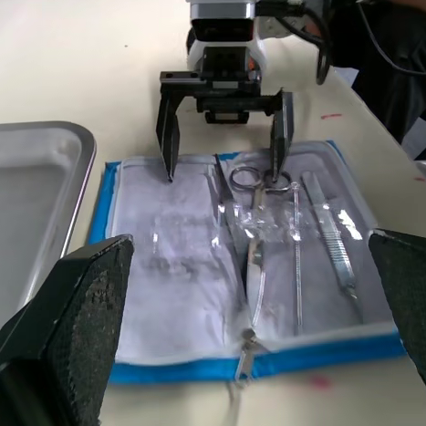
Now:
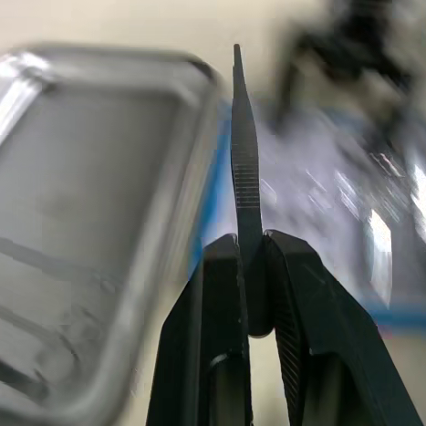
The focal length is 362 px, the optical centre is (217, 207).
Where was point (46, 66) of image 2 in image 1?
out of view
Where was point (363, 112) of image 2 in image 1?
[253, 146]
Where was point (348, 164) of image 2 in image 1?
[247, 195]
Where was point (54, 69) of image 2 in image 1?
out of view
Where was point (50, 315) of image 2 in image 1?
out of view
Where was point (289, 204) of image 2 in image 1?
[189, 247]
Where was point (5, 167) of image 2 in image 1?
out of view
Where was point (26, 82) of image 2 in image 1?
out of view
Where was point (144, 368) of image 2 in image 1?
out of view
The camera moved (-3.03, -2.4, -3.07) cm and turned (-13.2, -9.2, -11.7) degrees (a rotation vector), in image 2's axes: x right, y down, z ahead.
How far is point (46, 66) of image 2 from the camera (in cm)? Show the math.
Match in image 1: out of view, so can't triangulate
Depth by eye: about 34.6 cm
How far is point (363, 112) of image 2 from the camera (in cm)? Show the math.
Match in image 1: (253, 146)
Lens distortion: small
Corrected for the turn = (253, 146) rotated by (13.2, 9.2, 11.7) degrees = (340, 68)
Disparity in y = 68 - 112 = -44 px
Pixels from centre = 68 - 207 = -139 px
Depth = (focal length * move down - pixels from centre * move ahead) / disparity = (362 * (-2.4) - (-139) * (-3.07)) / (-44) = (-868.8 - 426.73) / (-44) = -1295.53 / (-44) = 29.4 cm
